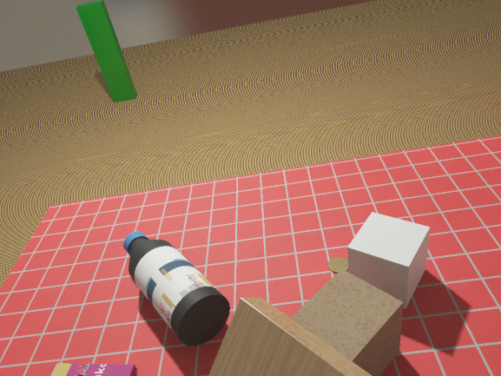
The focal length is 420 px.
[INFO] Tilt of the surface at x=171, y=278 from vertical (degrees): 83
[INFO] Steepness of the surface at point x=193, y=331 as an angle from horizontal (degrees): 90
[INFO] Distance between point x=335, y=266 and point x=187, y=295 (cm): 17.2
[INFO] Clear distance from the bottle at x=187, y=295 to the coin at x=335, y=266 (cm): 12.3
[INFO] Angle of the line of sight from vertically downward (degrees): 56
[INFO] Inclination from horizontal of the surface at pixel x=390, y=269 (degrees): 90
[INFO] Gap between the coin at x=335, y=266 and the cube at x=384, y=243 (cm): 1.2
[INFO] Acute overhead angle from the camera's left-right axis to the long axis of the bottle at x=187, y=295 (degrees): 52
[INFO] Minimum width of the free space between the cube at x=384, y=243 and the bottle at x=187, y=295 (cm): 12.6
